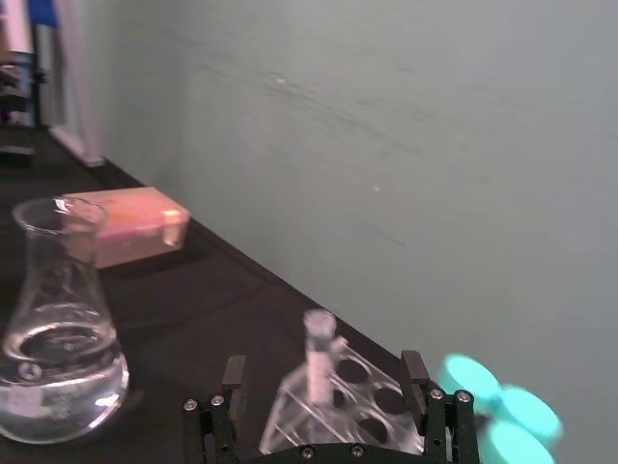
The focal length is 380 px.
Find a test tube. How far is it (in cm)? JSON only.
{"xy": [321, 323], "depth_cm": 24.2}
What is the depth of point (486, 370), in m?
0.237
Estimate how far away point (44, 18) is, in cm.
54.8
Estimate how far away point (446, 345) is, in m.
0.764
